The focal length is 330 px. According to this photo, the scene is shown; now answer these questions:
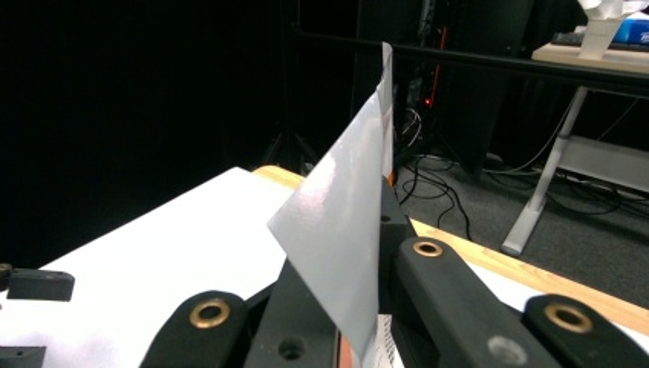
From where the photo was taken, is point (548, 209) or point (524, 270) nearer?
point (524, 270)

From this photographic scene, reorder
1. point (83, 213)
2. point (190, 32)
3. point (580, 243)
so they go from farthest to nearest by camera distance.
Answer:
point (580, 243) → point (190, 32) → point (83, 213)

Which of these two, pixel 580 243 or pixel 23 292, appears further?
pixel 580 243

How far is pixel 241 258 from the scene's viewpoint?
404 mm

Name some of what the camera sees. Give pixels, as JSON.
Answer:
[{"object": "silvery bag", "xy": [345, 230]}]

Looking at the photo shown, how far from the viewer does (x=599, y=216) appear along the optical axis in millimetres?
1523

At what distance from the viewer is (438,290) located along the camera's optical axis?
0.197ft

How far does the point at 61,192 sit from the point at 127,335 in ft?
2.355

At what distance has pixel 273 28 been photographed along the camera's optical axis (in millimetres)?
1233

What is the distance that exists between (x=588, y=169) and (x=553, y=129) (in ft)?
1.193

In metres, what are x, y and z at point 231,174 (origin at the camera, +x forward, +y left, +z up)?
(0.573, 0.158, 0.017)

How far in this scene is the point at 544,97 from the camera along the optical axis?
1588mm

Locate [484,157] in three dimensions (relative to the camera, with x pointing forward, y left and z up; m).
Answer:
(1.495, -0.723, 0.120)

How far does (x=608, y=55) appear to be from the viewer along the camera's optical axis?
91.7cm

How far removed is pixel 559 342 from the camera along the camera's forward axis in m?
0.051

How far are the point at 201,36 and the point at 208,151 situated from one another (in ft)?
1.249

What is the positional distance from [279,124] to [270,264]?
1125mm

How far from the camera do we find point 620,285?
1191mm
